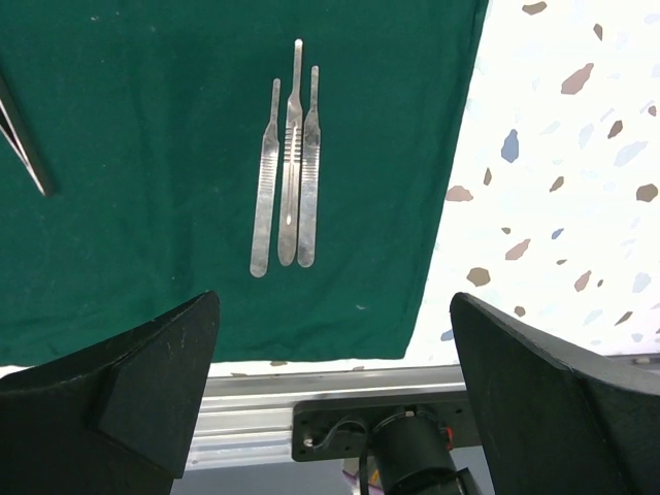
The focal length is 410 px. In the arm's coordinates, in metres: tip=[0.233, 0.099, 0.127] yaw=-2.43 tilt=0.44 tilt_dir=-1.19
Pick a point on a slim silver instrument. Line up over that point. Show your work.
Slim silver instrument: at (269, 143)
Where the gripper would land: (307, 200)
Error right in the picture ≈ -0.020 m
Error up in the picture ≈ 0.036 m
Picture right, in the arm's axes = (cos(yaw), sin(yaw)) = (cos(-2.43), sin(-2.43)) = (-0.757, -0.653)
Picture up, in the arm's axes = (-sin(yaw), cos(yaw)) = (0.653, -0.757)
Move = error right × picture right + error up × picture up = -0.020 × (-0.757, -0.653) + 0.036 × (0.653, -0.757) = (0.039, -0.014) m
Target = tip + move = (0.233, 0.099) + (0.039, -0.014) = (0.272, 0.085) m
Distance to move = √(0.039² + (-0.014)²) = 0.041 m
Lined up before the move (within 0.02 m)? 0.041 ≥ 0.02, so no
